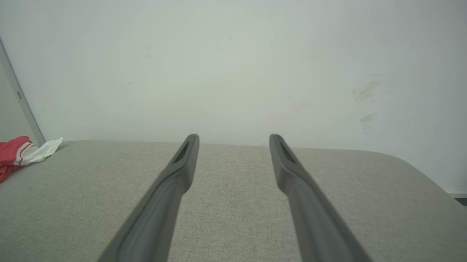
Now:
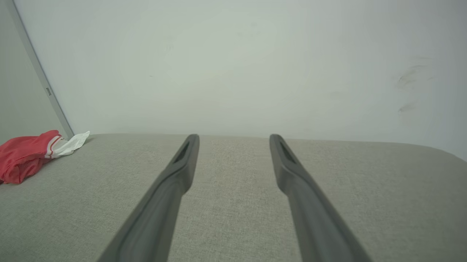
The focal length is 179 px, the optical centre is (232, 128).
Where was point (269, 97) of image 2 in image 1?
[245, 107]
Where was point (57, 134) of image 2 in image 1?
[27, 140]
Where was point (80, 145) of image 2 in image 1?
[52, 152]
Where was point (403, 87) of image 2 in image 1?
[363, 100]
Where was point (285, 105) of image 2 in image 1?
[260, 114]
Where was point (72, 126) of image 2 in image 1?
[44, 133]
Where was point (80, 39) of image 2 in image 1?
[56, 43]
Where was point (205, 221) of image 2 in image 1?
[177, 224]
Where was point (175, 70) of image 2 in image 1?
[154, 78]
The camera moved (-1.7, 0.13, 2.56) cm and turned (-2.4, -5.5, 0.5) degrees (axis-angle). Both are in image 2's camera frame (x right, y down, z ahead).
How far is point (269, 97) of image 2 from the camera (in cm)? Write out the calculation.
In image 1: (245, 107)
Lens distortion: small
Corrected for the turn = (245, 107) rotated by (2.4, 5.5, -0.5) degrees = (262, 99)
Parallax in x = 262 - 269 = -7 px, too small to triangulate
Depth by eye ~ 60.6 cm
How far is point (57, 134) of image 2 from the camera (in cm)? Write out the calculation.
In image 1: (27, 140)
Lens distortion: too large to triangulate
Depth by eye ~ 53.9 cm
